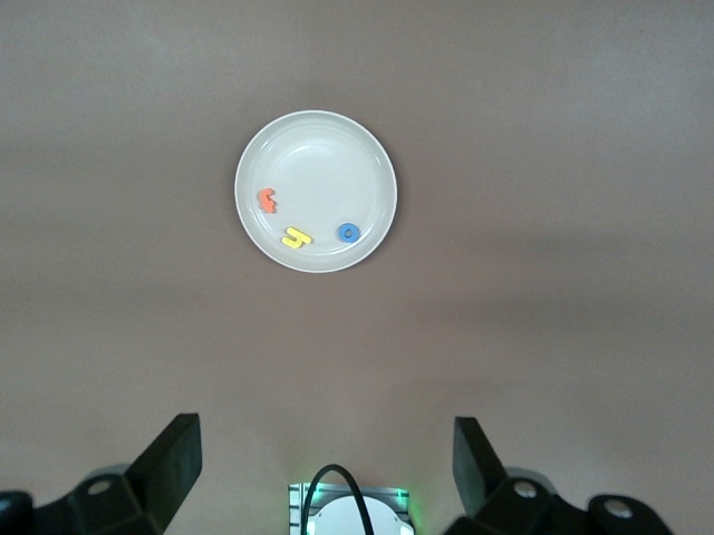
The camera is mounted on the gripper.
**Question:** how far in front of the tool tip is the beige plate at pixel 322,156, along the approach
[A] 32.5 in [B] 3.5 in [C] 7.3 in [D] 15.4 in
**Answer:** D

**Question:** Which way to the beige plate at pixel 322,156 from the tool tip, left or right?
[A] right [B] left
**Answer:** B

